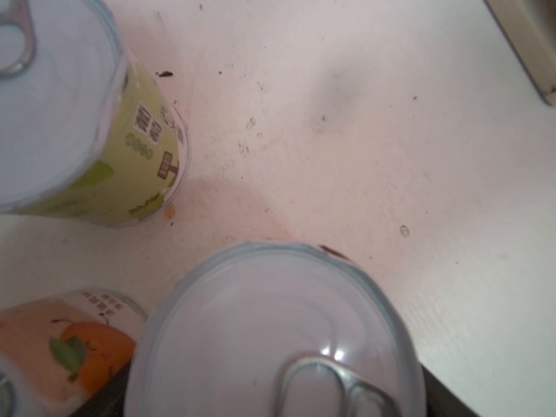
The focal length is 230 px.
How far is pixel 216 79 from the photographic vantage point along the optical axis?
13.2cm

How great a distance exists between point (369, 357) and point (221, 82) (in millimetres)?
137

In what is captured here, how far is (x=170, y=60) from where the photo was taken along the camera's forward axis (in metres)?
0.131

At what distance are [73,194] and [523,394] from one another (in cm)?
21.4

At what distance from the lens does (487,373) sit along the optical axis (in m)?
0.124

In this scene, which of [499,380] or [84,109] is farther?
[499,380]

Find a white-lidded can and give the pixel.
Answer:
(272, 317)

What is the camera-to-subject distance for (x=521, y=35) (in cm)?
14.2

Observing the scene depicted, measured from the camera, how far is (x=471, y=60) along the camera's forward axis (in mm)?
144

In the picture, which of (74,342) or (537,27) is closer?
(74,342)

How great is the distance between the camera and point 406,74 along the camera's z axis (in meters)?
0.140

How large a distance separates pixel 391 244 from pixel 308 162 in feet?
0.198

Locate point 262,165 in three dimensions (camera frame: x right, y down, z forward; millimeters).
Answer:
(-9, -22, 128)

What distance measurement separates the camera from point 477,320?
0.126 m

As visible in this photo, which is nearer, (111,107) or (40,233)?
(111,107)

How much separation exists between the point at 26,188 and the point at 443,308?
17.8cm

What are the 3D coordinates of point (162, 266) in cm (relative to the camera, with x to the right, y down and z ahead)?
(-6.0, 2.8, 11.9)

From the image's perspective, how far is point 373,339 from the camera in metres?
0.063
